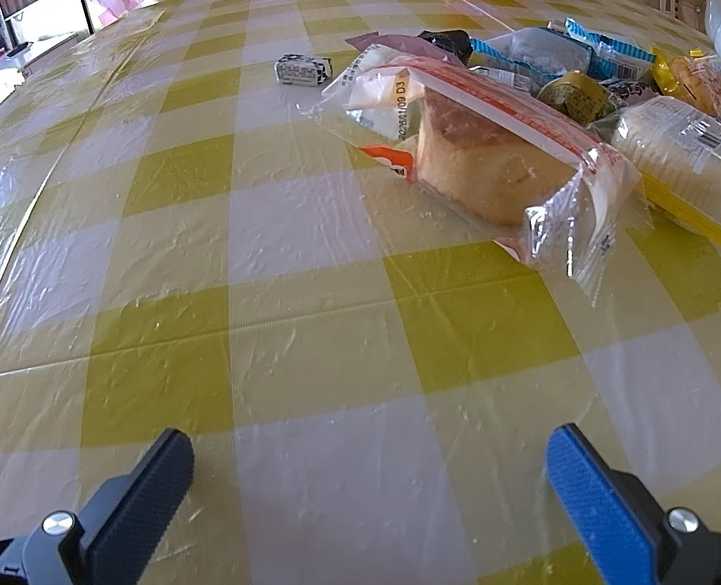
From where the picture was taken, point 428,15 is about 37 cm away.
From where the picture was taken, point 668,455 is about 10 cm away.
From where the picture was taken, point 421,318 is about 14 cm away.
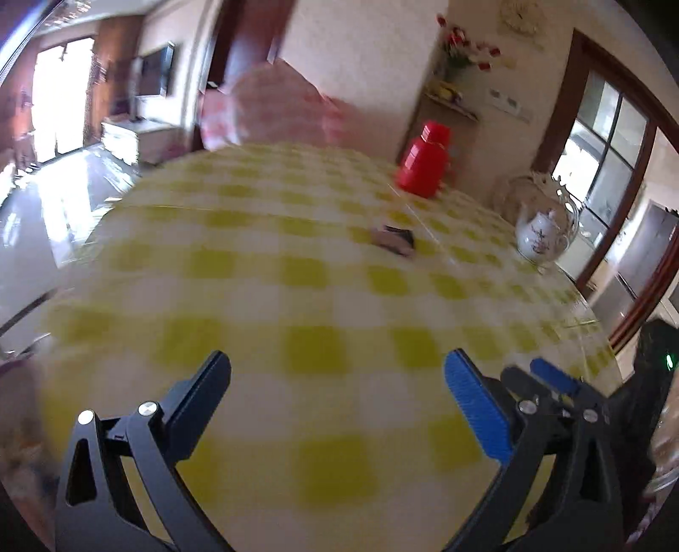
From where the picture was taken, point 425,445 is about 19 cm away.
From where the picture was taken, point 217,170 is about 52 cm away.
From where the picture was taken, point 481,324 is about 34 cm away.
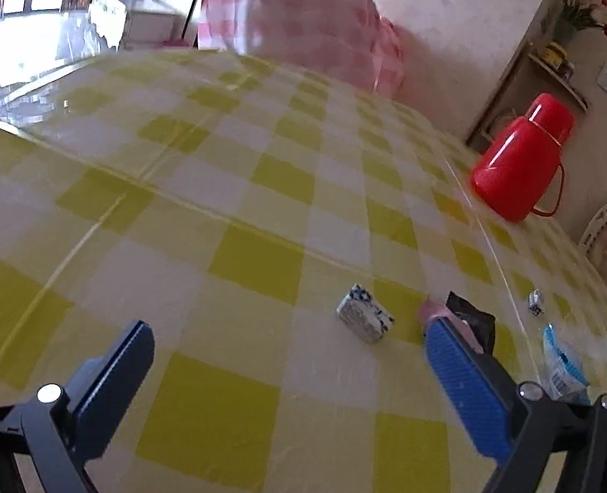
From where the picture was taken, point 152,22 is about 208 cm away.
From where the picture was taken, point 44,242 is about 15 cm away.
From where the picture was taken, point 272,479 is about 12 cm away.
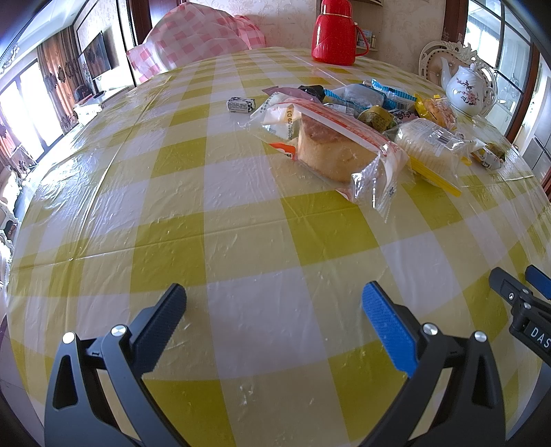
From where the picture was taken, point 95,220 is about 15 cm away.
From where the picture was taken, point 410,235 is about 14 cm away.
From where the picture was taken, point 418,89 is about 41 cm away.
